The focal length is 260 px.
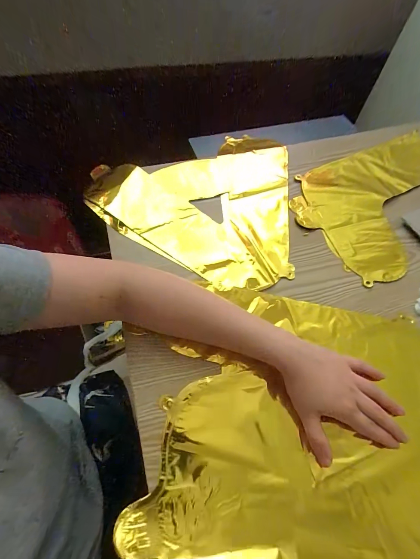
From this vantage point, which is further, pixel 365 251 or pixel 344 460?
pixel 365 251

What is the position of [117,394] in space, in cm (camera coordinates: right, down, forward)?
(-16.0, 19.7, 45.4)

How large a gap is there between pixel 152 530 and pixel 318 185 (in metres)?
0.544

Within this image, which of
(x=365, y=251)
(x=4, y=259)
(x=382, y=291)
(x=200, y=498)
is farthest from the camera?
(x=365, y=251)

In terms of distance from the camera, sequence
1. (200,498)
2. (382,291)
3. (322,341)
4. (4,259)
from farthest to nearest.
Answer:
1. (382,291)
2. (322,341)
3. (200,498)
4. (4,259)

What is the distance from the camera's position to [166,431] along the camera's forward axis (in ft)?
0.926

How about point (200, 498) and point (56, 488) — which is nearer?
point (200, 498)

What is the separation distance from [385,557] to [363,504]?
3.9cm

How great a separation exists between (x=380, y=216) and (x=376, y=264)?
11.2cm

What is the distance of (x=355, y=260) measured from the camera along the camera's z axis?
421 millimetres

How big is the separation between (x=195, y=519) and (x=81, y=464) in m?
0.208

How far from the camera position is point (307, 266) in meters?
0.410

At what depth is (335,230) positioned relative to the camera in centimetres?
45.1

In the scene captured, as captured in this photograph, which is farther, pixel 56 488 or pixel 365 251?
pixel 365 251

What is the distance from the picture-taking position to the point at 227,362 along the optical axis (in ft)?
1.056

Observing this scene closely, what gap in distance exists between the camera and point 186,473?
265mm

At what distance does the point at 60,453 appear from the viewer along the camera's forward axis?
1.014ft

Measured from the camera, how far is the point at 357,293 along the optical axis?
38.8 centimetres

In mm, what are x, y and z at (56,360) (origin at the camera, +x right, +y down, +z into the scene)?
(-432, 229, 744)

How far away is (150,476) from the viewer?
26.0 cm

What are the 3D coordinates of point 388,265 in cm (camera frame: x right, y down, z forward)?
(28.1, -2.2, 41.5)

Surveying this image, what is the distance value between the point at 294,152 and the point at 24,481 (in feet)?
2.170

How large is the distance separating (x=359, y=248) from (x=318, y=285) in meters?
0.114
